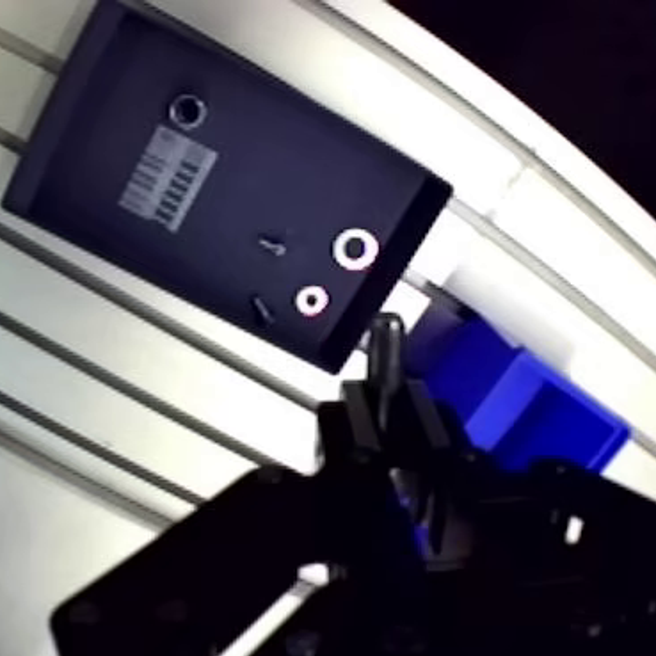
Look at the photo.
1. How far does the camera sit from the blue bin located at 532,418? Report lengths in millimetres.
It's about 427 mm away.
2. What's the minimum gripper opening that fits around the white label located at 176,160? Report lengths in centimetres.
Close to 3.6 cm.
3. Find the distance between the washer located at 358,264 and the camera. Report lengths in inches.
Somewhere near 15.0 in.
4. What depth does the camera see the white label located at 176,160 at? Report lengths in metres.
Its depth is about 0.359 m.
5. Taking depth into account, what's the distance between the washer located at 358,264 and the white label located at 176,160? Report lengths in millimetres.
Roughly 116 mm.
